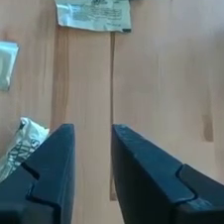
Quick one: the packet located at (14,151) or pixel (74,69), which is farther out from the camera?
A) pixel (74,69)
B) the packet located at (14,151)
A
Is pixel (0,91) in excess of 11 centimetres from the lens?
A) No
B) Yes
B
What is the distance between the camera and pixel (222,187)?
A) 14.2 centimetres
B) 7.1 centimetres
B
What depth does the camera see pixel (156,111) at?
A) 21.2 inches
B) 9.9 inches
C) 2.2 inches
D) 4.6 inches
B
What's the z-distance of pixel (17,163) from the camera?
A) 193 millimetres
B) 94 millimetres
A
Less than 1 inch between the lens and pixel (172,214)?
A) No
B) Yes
A
